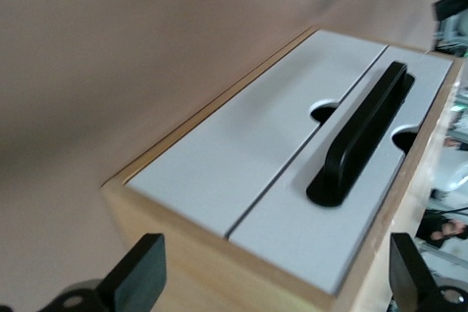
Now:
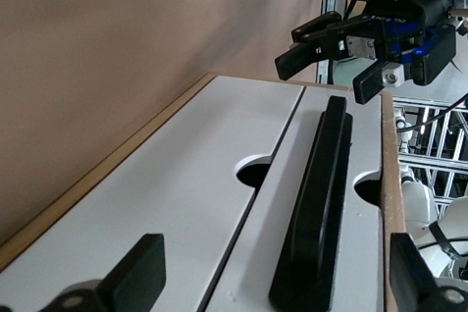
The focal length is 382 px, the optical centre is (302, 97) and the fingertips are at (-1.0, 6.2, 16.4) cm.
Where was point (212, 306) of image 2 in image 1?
[272, 188]
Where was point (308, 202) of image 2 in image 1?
[340, 138]
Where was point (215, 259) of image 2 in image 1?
[281, 164]
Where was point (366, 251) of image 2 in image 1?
[380, 179]
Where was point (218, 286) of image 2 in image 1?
[279, 179]
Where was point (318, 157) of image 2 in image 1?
[363, 106]
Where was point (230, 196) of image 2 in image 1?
[301, 126]
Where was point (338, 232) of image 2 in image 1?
[365, 163]
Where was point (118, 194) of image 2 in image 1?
[230, 116]
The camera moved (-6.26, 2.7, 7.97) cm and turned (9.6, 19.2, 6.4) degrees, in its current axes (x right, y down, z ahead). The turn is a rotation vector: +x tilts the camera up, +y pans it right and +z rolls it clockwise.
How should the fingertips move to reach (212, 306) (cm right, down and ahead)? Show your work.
Same point in image 1: (272, 188)
Lens distortion: small
Corrected for the turn = (272, 188) rotated by (-9.6, -19.2, -6.4) degrees = (145, 282)
Parallax in x = 145 − 212 = -67 px
Pixels from centre = 145 − 302 = -157 px
Depth = (focal length × move right − pixels from centre × move ahead) / parallax = (382 × (-6.26) − (-157) × 7.97) / (-67) = (-2391.32 − (-1251.29)) / (-67) = -1140.03 / (-67) = 17.0 cm
Right of the camera = (x − centre x) × depth / focal length = (212 − 302) × 17.0 / 382 = -4.0 cm
Down from the camera = (y − centre y) × depth / focal length = (306 − 97) × 17.0 / 382 = 9.3 cm
Offset = (right, down, depth) − fingertips = (-4.0, 9.3, 17.0) − (-1.0, 6.2, 16.4) = (-3.0, 3.1, 0.6) cm
Would the fingertips close on that exact spot? no
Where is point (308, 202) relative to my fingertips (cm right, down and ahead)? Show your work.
Same point in image 1: (340, 138)
Lens distortion: small
Corrected for the turn = (340, 138) rotated by (-9.6, -19.2, -6.4) degrees = (218, 209)
Parallax in x = 218 − 308 = -90 px
Pixels from centre = 218 − 302 = -84 px
Depth = (focal length × move right − pixels from centre × move ahead) / parallax = (382 × (-6.26) − (-84) × 7.97) / (-90) = (-2391.32 − (-669.48)) / (-90) = -1721.84 / (-90) = 19.1 cm
Right of the camera = (x − centre x) × depth / focal length = (308 − 302) × 19.1 / 382 = 0.3 cm
Down from the camera = (y − centre y) × depth / focal length = (202 − 97) × 19.1 / 382 = 5.3 cm
Offset = (right, down, depth) − fingertips = (0.3, 5.3, 19.1) − (-1.0, 6.2, 16.4) = (1.3, -0.9, 2.7) cm
Would the fingertips close on that exact spot? no
